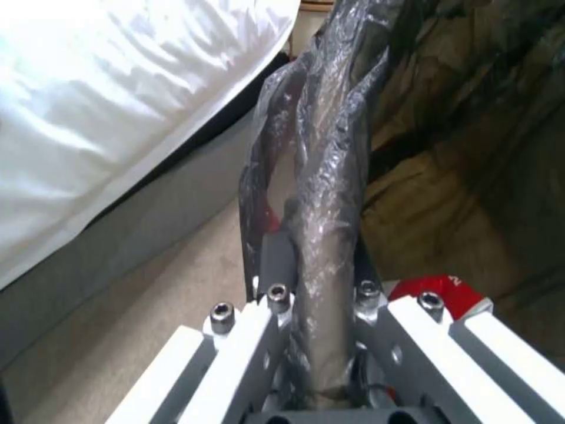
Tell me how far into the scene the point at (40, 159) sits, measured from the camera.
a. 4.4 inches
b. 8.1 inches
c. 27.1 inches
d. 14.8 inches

d

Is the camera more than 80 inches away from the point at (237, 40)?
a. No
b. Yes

a

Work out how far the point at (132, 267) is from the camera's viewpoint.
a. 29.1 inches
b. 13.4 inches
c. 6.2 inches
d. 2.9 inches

a

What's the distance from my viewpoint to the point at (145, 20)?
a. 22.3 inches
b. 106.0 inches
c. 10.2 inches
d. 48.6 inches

a

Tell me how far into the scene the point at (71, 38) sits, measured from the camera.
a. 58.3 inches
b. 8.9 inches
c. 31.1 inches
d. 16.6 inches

d

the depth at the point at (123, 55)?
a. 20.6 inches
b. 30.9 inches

a

